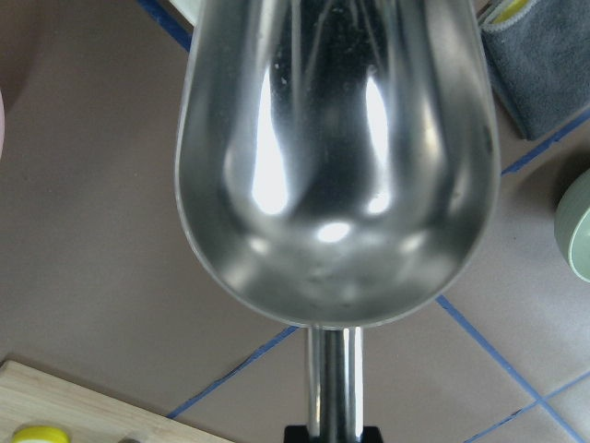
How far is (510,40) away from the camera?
0.308 meters

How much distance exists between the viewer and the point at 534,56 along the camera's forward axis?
12.69 inches

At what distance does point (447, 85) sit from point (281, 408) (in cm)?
50.1

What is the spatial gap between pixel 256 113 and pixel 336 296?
2.31 inches

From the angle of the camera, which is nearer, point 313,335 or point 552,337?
point 313,335

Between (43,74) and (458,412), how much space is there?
637 mm

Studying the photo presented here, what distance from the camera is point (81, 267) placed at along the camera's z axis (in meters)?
0.381

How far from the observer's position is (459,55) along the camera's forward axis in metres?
0.147

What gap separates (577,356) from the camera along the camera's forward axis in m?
0.580

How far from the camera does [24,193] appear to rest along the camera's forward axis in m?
0.335

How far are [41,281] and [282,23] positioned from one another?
0.363 m

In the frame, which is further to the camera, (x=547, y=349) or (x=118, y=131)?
(x=547, y=349)

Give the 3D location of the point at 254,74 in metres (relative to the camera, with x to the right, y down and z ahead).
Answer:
(-0.012, -0.043, 0.126)

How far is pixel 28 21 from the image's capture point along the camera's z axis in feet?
0.897

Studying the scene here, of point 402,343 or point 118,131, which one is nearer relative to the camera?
point 118,131

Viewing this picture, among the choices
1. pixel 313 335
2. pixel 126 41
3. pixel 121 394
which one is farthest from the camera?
pixel 121 394

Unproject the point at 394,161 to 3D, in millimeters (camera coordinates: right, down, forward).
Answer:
(28, -17, 124)

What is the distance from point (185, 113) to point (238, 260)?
0.054 metres

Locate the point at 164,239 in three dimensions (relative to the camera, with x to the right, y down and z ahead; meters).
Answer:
(-0.117, 0.017, 0.379)

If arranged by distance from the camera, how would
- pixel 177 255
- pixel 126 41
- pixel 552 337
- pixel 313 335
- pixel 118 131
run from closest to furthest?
1. pixel 313 335
2. pixel 126 41
3. pixel 118 131
4. pixel 177 255
5. pixel 552 337

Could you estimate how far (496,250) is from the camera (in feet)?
1.470

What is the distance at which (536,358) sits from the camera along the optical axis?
1.857 feet

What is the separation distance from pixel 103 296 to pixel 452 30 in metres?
0.371
